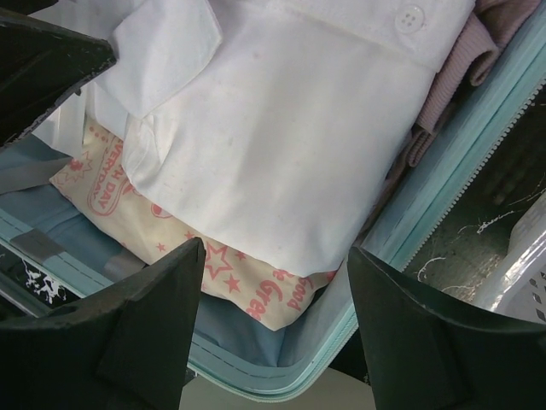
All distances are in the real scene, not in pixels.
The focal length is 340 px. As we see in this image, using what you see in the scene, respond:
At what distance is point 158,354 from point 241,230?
0.105m

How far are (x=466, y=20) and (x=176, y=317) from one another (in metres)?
0.159

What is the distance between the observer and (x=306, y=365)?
0.185m

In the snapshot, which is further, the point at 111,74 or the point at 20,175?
the point at 20,175

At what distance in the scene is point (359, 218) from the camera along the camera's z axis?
17.8cm

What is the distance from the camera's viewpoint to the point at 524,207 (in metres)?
0.230

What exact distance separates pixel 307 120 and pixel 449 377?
0.130 m

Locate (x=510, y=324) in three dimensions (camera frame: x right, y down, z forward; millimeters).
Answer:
(43, 21, 61)

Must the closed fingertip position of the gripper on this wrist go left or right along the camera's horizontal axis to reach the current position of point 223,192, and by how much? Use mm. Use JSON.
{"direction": "left", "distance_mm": 29}

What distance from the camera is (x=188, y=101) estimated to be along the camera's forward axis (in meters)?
0.184

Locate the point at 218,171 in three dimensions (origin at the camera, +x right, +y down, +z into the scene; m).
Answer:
(-0.033, -0.021, 0.189)

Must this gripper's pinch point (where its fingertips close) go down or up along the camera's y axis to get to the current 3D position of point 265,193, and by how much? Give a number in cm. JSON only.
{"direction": "up", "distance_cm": 2.8}

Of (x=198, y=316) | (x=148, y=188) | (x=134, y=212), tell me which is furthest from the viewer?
(x=134, y=212)

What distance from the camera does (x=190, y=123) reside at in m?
0.189

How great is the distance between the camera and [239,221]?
193 millimetres

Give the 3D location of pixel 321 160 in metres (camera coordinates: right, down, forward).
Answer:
(0.023, -0.025, 0.170)

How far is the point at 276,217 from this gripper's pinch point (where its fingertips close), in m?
0.038

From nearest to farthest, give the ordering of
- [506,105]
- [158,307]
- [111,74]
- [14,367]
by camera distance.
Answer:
[14,367] < [158,307] < [506,105] < [111,74]

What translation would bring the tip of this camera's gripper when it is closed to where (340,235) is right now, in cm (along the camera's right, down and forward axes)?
(3.7, -0.5, 3.2)

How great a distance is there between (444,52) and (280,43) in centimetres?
7.3

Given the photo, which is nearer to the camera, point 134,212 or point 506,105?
point 506,105

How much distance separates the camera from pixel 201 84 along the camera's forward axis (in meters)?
0.176

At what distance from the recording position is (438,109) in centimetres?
14.6

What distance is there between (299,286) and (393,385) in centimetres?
13.9

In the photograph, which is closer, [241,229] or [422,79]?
[422,79]

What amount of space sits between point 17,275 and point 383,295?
548 millimetres

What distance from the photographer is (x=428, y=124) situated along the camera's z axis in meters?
0.153
